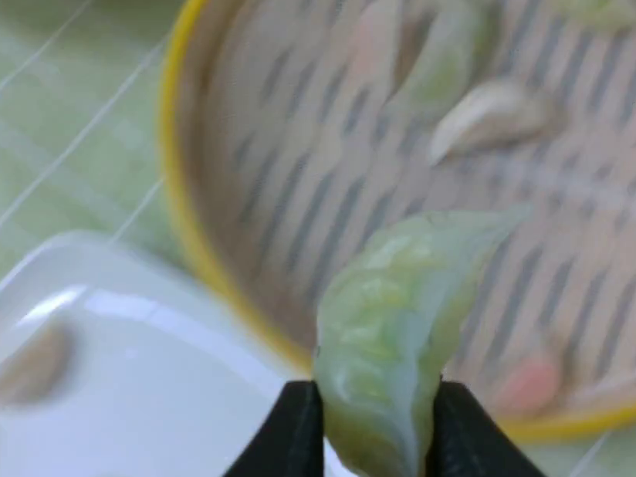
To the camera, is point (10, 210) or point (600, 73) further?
point (10, 210)

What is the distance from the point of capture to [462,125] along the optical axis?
0.297 m

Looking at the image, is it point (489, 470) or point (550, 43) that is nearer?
point (489, 470)

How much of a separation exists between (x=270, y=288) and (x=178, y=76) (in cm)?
9.3

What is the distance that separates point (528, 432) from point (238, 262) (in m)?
0.133

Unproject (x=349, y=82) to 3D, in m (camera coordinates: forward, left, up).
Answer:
(0.310, -0.014, 0.069)

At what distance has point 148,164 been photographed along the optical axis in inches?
13.88

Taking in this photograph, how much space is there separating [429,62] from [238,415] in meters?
0.178

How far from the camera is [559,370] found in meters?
0.278

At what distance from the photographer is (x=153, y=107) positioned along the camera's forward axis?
358 millimetres

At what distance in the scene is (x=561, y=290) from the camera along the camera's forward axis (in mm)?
291

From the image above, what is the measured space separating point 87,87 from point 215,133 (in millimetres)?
102

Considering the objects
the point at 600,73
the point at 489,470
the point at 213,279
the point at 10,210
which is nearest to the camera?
the point at 489,470

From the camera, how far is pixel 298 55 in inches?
12.19

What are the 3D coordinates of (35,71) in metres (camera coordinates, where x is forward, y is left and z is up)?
(0.368, 0.144, 0.085)

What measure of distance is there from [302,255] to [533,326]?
0.102 m

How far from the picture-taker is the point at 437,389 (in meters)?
0.108

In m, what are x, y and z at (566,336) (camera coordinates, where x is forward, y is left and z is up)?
(0.286, -0.103, -0.041)

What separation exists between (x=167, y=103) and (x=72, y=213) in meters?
0.103

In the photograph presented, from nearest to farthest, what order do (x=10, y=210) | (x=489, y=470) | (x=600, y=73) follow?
1. (x=489, y=470)
2. (x=600, y=73)
3. (x=10, y=210)

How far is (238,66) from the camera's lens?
11.93 inches

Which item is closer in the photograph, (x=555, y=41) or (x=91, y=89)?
(x=555, y=41)

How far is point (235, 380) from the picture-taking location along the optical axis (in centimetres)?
31.9
